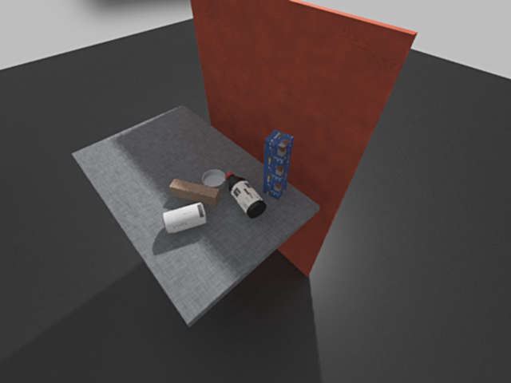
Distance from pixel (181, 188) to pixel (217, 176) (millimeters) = 150
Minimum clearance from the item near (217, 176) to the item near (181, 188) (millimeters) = 19
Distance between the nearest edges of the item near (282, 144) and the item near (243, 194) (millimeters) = 37
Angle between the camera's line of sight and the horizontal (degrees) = 51
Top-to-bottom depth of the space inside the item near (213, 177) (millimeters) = 24
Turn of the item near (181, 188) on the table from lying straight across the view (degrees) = 17
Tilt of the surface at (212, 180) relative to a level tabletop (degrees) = 0
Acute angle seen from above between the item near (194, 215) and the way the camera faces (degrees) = 70
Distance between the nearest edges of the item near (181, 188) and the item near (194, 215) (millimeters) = 28
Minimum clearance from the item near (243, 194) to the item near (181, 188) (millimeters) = 30
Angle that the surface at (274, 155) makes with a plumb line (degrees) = 0
